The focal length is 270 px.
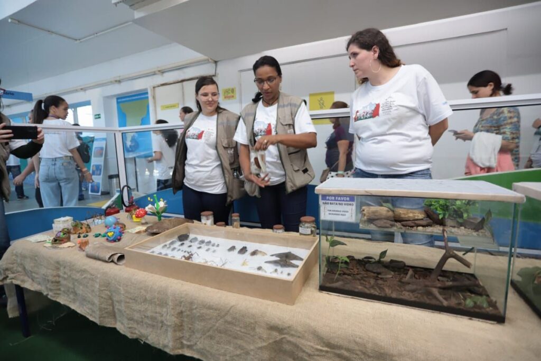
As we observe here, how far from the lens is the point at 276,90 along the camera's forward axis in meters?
1.62

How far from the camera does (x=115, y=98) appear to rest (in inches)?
266

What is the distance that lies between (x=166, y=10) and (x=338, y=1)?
175 cm

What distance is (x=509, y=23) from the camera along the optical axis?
286 cm

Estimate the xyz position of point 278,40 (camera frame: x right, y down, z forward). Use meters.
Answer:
(0.11, -1.90, 3.64)

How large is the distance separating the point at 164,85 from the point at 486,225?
5.79 metres

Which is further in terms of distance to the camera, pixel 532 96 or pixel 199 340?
pixel 532 96

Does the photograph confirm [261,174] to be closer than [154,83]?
Yes

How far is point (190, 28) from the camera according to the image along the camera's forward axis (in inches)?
125

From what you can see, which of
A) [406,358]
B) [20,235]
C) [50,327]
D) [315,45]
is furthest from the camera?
[315,45]

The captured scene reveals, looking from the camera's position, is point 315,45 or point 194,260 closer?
point 194,260

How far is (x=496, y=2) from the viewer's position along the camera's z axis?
2.61 m

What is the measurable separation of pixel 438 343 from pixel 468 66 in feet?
11.4

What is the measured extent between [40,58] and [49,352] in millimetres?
6961

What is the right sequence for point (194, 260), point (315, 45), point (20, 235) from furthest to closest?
point (315, 45), point (20, 235), point (194, 260)

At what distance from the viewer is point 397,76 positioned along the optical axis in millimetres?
1241

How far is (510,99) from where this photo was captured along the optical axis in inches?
59.0

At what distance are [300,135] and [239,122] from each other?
458 mm

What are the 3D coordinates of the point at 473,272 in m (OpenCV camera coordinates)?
(0.68, 0.31, 0.89)

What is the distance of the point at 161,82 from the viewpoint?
18.0 ft

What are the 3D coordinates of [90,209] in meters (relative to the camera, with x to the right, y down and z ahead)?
(-1.86, 0.29, 2.76)

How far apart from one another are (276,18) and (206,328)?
3.10 meters

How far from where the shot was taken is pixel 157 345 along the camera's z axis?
106 centimetres
